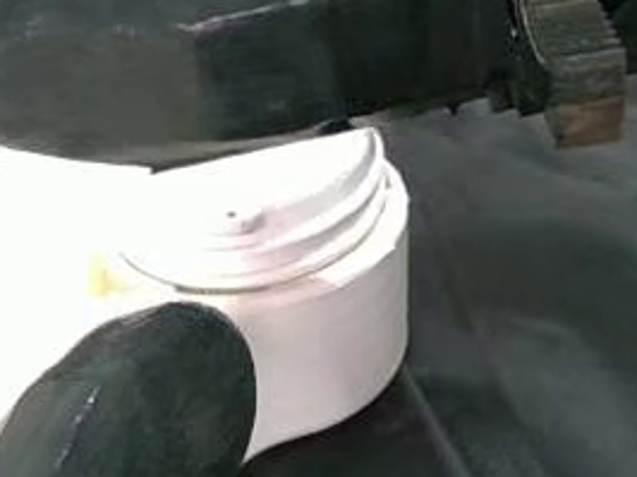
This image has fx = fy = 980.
[request] Tell me the distance from the viewpoint to the point at (381, 1). Give it in millimeters.
[reply] around 98 mm
[request] Next, the distance between the point at (463, 418) and the point at (302, 343). Give it in millimeters.
[reply] around 33 mm
[request] I'd like the distance from the camera to the point at (70, 133). Give it in millimeters.
[reply] around 108 mm
[request] Need depth of the point at (178, 327) from the camera. Give it in millimeters.
[reply] around 92 mm
[request] Relative to the camera, is the point at (623, 250) farther off than the point at (302, 343)? (yes/no)
[reply] yes
[request] Which has the lower depth value, the point at (223, 334) or the point at (463, 418)?
[reply] the point at (223, 334)
[request] From the point at (623, 250), how far is the point at (70, 133)? Give it in millimeters.
[reply] around 129 mm
